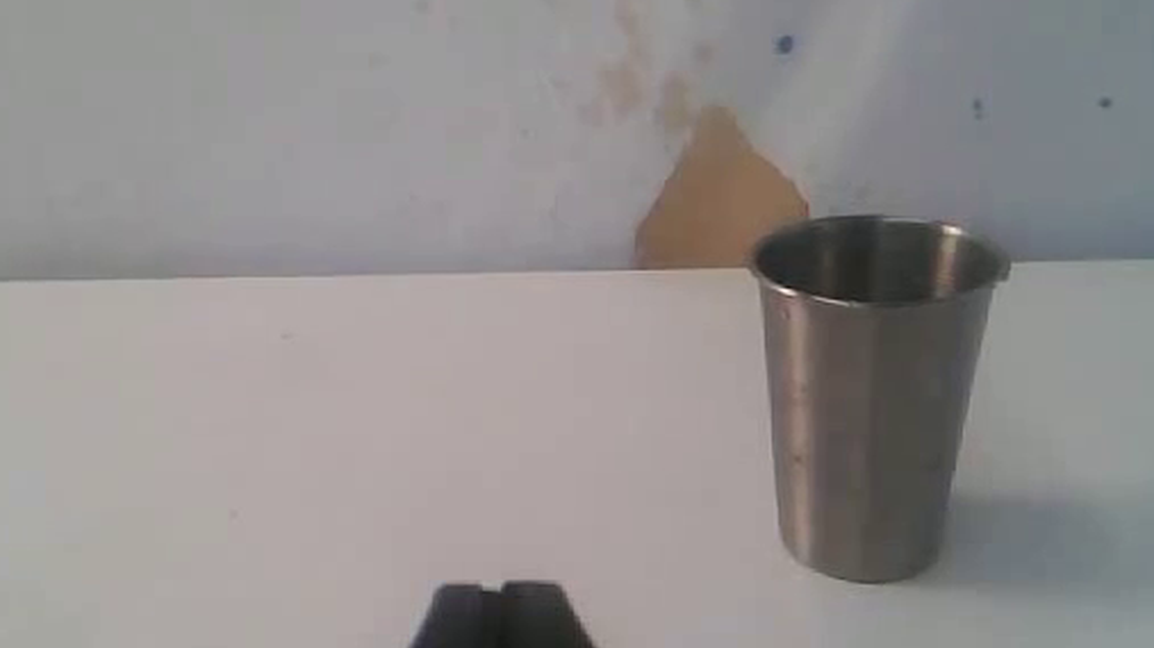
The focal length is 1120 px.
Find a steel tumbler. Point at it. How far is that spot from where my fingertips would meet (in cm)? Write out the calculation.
Where the fingertips would meet: at (494, 646), depth: about 12.0 cm
Steel tumbler: at (875, 399), depth: about 38.9 cm
Ahead = object depth - fingertip depth = 38.9 - 12.0 = 26.9 cm
Right of the fingertips: about 13.6 cm
Down from the fingertips: about -1.4 cm
Distance = sqrt(ahead^2 + right^2 + down^2) = sqrt(26.9^2 + 13.6^2 + (-1.4)^2) = 30.2 cm
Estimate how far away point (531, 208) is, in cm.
75.9
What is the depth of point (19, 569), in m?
0.48
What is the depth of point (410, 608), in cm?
43.5
